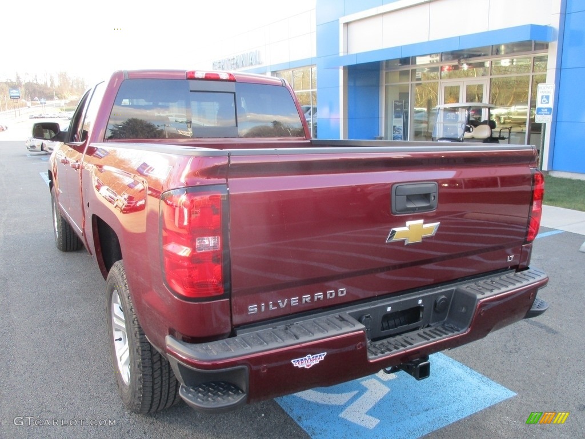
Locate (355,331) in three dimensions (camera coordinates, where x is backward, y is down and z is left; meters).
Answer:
(-2.24, 0.52, -0.29)

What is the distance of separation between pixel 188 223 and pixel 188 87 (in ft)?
8.25

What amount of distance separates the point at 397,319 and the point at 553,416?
126 cm

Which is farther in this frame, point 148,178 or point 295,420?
point 295,420

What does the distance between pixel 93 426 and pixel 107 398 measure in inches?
10.8

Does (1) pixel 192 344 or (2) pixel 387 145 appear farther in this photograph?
(2) pixel 387 145

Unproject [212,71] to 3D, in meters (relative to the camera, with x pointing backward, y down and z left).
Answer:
(-4.37, -1.35, 0.73)

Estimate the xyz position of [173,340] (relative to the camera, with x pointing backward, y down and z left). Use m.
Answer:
(-2.15, 0.54, 0.53)

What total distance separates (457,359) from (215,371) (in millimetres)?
2314

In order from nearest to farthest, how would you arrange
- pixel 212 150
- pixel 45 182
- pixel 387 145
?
pixel 212 150
pixel 387 145
pixel 45 182

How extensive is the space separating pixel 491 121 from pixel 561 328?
1133 centimetres

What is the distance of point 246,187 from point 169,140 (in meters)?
2.22

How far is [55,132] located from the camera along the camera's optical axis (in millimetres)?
5305

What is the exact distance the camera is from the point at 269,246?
7.06ft

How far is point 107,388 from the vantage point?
10.7ft

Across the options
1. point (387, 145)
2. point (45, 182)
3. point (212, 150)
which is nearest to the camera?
point (212, 150)

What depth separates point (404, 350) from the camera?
8.05ft

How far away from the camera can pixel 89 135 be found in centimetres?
392

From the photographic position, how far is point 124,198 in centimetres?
255

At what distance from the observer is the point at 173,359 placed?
2131 millimetres

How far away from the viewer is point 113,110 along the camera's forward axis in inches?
155

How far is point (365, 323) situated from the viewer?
2490mm

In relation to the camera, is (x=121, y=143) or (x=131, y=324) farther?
(x=121, y=143)
